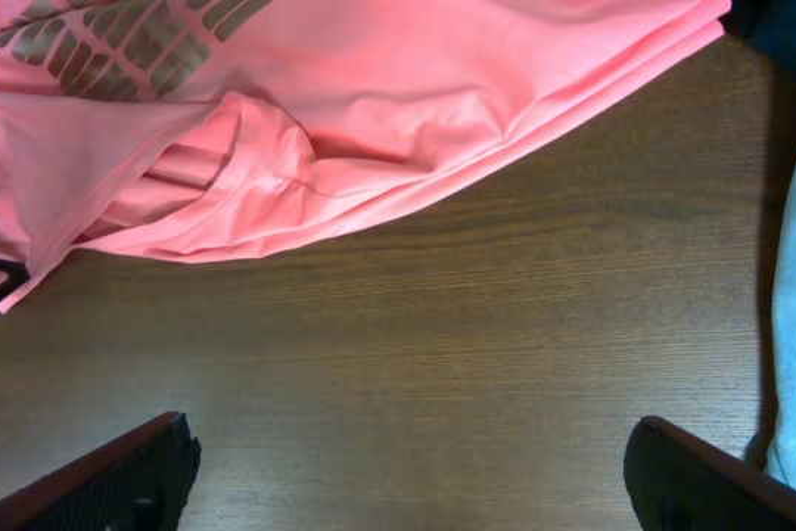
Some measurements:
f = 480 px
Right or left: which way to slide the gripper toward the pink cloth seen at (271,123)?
left

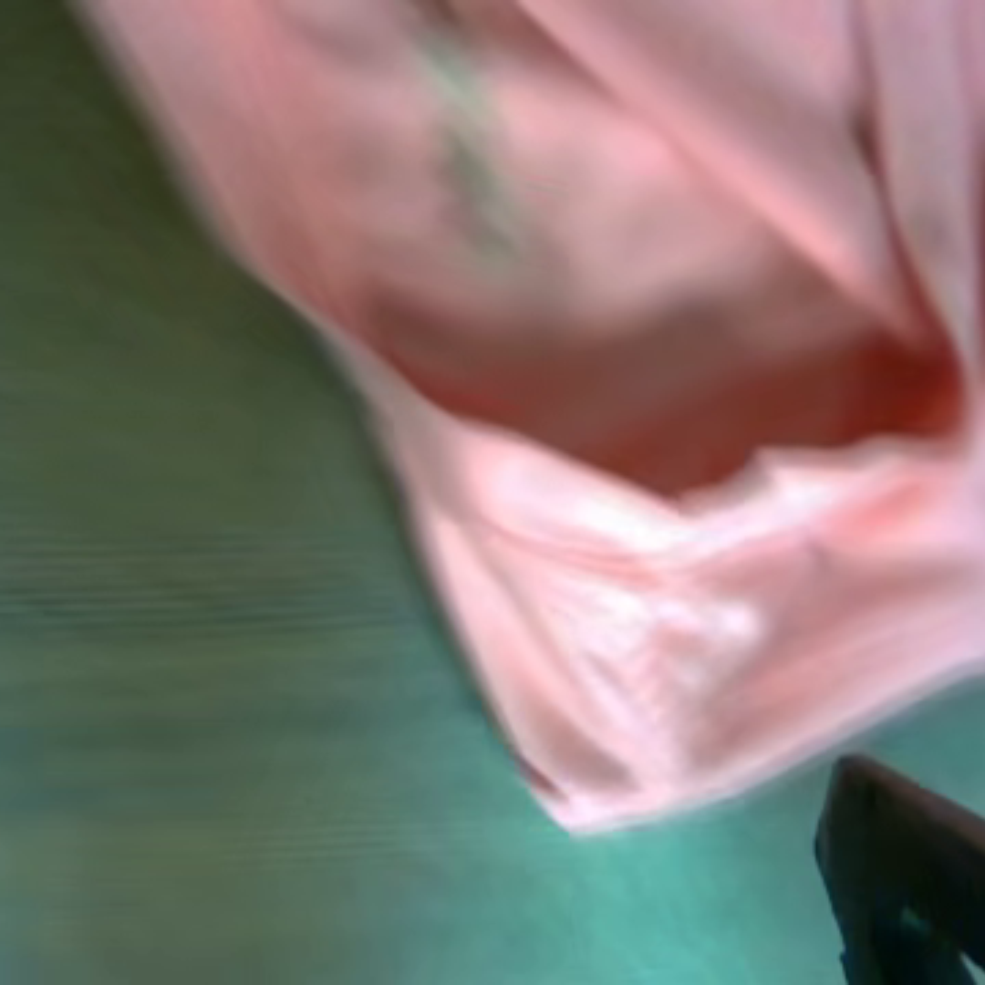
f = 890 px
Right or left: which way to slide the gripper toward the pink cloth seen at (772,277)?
right

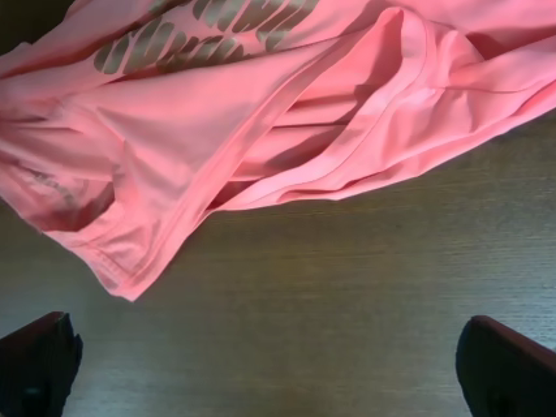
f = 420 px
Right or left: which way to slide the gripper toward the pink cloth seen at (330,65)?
right

